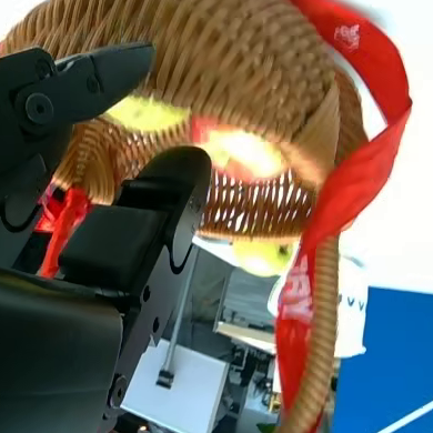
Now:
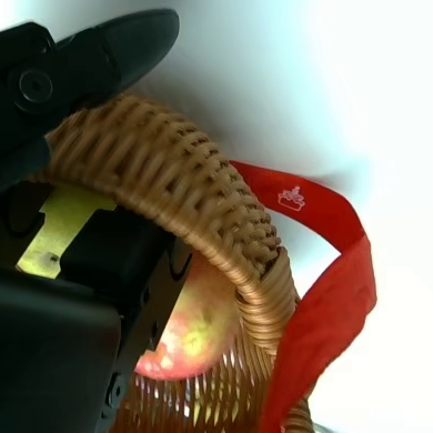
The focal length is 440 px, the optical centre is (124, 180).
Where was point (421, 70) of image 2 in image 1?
out of view
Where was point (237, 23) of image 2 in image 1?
out of view
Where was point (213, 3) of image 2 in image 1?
out of view
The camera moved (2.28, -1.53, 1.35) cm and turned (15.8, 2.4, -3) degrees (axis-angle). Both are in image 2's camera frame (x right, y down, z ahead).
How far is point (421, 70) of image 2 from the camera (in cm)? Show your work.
In image 1: out of view, so can't triangulate
Estimated depth ≈ 14.9 cm
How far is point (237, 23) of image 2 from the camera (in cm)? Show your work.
In image 1: out of view, so can't triangulate
Estimated depth ≈ 15.9 cm
